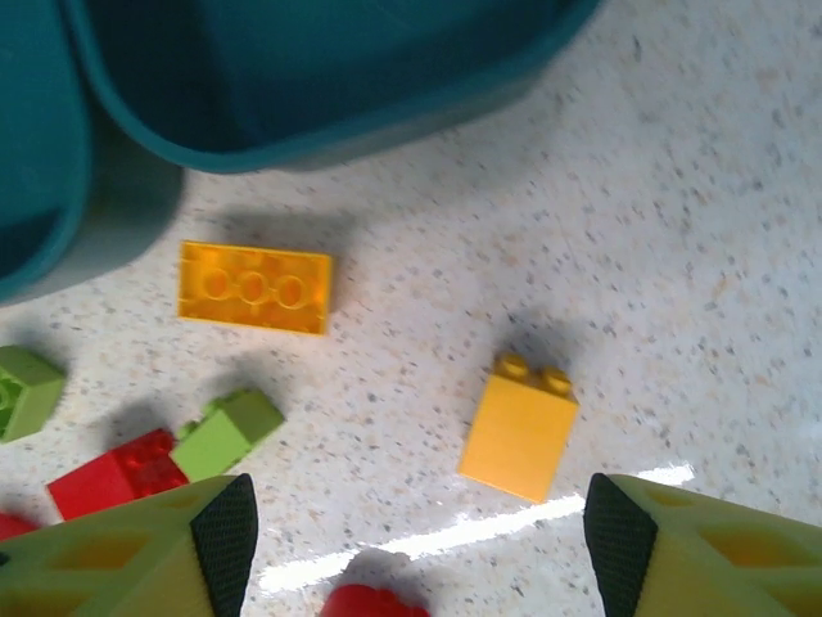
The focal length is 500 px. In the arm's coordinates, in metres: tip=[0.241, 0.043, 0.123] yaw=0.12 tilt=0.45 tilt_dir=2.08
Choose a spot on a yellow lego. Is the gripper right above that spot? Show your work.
Yellow lego: at (516, 431)
Going straight down, the gripper lands at: (470, 385)
Offset right in the image ≈ 0.018 m
Offset up in the image ≈ -0.009 m
Image right, in the arm's axes = (cos(yaw), sin(yaw)) = (cos(0.12), sin(0.12)) = (0.993, 0.120)
Image up, in the arm's axes = (-sin(yaw), cos(yaw)) = (-0.120, 0.993)
Move = offset right * image right + offset up * image up = 0.018 * (0.993, 0.120) + (-0.009) * (-0.120, 0.993) = (0.019, -0.007) m
Goal = tip + move = (0.241, 0.043) + (0.019, -0.007) = (0.260, 0.036) m
Length of the move = sqrt(0.019^2 + (-0.007)^2) = 0.02025 m
Lined up (within 0.02 m)? 0.02025 >= 0.02, so no
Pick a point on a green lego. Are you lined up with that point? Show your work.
Green lego: at (227, 433)
Going straight down, the gripper lands at: (470, 385)
Offset right in the image ≈ -0.090 m
Offset up in the image ≈ -0.015 m
Image right, in the arm's axes = (cos(yaw), sin(yaw)) = (cos(0.12), sin(0.12)) = (0.993, 0.120)
Image up, in the arm's axes = (-sin(yaw), cos(yaw)) = (-0.120, 0.993)
Move = offset right * image right + offset up * image up = -0.090 * (0.993, 0.120) + (-0.015) * (-0.120, 0.993) = (-0.088, -0.026) m
Goal = tip + move = (0.241, 0.043) + (-0.088, -0.026) = (0.153, 0.017) m
Length of the move = sqrt((-0.088)^2 + (-0.026)^2) = 0.092 m
Lined up (within 0.02 m)? 0.092 >= 0.02, so no
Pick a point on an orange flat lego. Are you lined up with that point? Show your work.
Orange flat lego: at (254, 287)
Going straight down, the gripper lands at: (470, 385)
Offset right in the image ≈ -0.083 m
Offset up in the image ≈ 0.041 m
Image right, in the arm's axes = (cos(yaw), sin(yaw)) = (cos(0.12), sin(0.12)) = (0.993, 0.120)
Image up, in the arm's axes = (-sin(yaw), cos(yaw)) = (-0.120, 0.993)
Move = offset right * image right + offset up * image up = -0.083 * (0.993, 0.120) + 0.041 * (-0.120, 0.993) = (-0.087, 0.031) m
Goal = tip + move = (0.241, 0.043) + (-0.087, 0.031) = (0.154, 0.074) m
Length of the move = sqrt((-0.087)^2 + 0.031^2) = 0.092 m
Lined up (within 0.02 m)? 0.092 >= 0.02, so no
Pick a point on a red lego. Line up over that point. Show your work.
Red lego: at (117, 474)
Going straight down, the gripper lands at: (470, 385)
Offset right in the image ≈ -0.142 m
Offset up in the image ≈ -0.034 m
Image right, in the arm's axes = (cos(yaw), sin(yaw)) = (cos(0.12), sin(0.12)) = (0.993, 0.120)
Image up, in the arm's axes = (-sin(yaw), cos(yaw)) = (-0.120, 0.993)
Move = offset right * image right + offset up * image up = -0.142 * (0.993, 0.120) + (-0.034) * (-0.120, 0.993) = (-0.137, -0.051) m
Goal = tip + move = (0.241, 0.043) + (-0.137, -0.051) = (0.104, -0.008) m
Length of the move = sqrt((-0.137)^2 + (-0.051)^2) = 0.146 m
Already lined up (within 0.02 m)? 0.146 >= 0.02, so no
